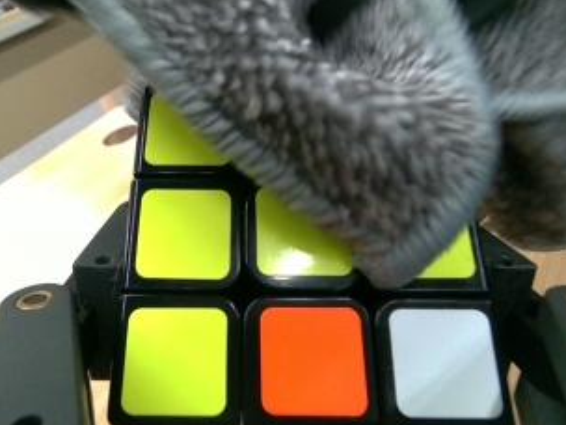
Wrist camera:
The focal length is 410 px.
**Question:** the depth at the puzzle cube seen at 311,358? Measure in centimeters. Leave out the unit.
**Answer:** 6.9

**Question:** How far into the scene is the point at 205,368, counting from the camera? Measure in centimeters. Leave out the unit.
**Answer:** 6.8

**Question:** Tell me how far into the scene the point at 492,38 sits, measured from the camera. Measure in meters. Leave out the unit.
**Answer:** 0.088

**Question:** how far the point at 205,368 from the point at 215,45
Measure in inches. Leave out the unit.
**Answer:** 2.2

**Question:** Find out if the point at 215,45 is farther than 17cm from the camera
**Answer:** no

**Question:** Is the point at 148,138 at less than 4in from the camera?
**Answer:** yes

